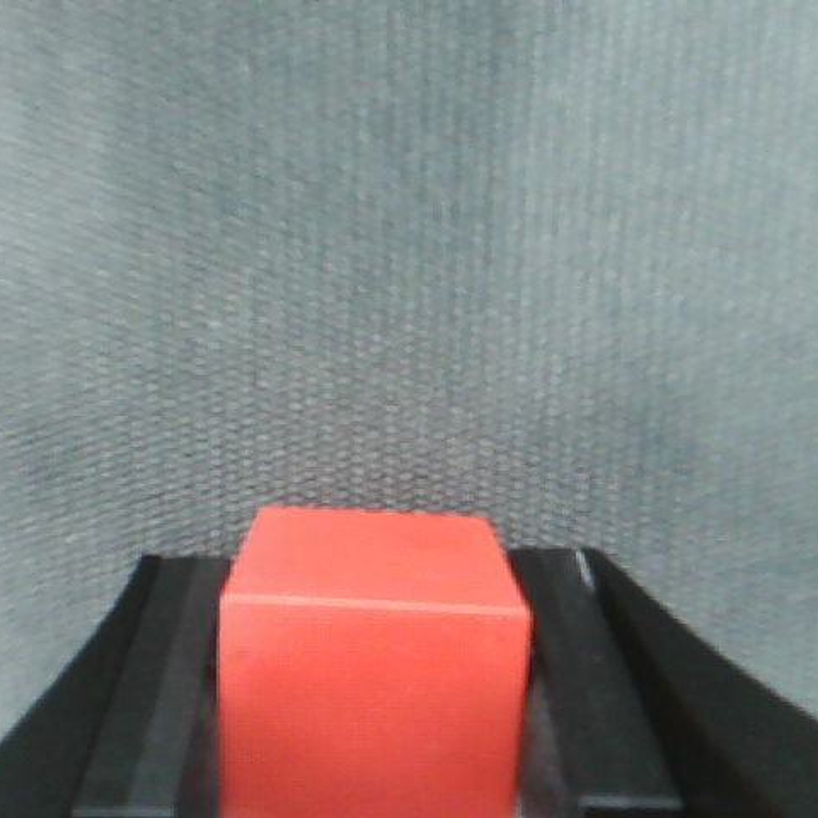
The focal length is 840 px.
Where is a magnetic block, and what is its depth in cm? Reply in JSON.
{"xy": [377, 626], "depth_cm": 8.9}
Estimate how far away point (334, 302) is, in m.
0.123
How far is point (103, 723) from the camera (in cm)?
7.9
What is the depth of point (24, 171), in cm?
12.0
